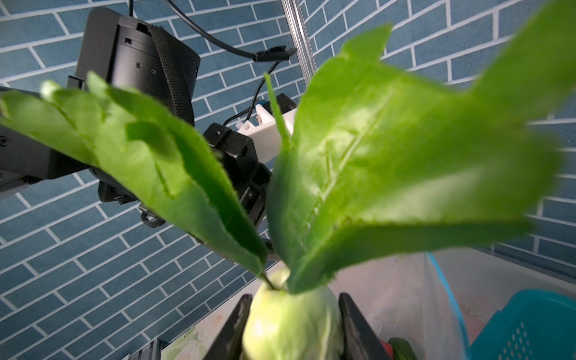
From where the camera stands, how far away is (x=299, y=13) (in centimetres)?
59.1

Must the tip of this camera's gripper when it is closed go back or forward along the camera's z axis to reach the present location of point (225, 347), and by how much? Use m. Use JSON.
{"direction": "back", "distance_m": 0.032}

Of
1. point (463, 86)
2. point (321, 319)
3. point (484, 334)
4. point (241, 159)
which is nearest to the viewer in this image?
point (321, 319)

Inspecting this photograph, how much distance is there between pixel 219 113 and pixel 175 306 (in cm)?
52.4

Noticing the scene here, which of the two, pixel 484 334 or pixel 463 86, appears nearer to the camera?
pixel 484 334

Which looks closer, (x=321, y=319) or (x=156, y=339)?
(x=321, y=319)

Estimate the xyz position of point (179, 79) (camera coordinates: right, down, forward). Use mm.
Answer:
(-82, -74, 146)

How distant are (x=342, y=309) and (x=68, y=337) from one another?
73.5cm

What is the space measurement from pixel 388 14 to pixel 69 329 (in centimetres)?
96.2

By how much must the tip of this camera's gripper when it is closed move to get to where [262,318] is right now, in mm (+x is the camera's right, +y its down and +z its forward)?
(-9, -11, -28)

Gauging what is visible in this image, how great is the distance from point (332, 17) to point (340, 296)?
63.3cm

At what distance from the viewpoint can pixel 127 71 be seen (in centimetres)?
13.6

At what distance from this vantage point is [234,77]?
0.561 m

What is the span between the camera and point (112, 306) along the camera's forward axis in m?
0.506

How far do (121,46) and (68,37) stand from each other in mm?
456

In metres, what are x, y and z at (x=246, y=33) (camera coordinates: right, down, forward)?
(-0.129, -0.401, 0.559)

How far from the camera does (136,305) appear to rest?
20.87 inches

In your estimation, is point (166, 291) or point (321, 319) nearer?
point (321, 319)

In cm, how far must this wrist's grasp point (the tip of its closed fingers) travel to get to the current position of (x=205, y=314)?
67.3

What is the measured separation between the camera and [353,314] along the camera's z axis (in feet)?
0.229

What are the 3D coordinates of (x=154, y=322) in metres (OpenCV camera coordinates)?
(-0.384, 0.345, 0.558)

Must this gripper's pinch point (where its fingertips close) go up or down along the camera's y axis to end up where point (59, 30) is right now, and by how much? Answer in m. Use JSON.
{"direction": "up", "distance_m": 0.334}

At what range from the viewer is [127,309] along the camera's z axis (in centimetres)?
52.2

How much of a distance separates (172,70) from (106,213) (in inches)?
19.66

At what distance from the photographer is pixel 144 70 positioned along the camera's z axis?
13.8cm

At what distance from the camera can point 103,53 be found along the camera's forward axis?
0.133 metres

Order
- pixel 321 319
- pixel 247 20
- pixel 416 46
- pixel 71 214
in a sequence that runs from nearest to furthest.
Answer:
pixel 321 319, pixel 416 46, pixel 71 214, pixel 247 20
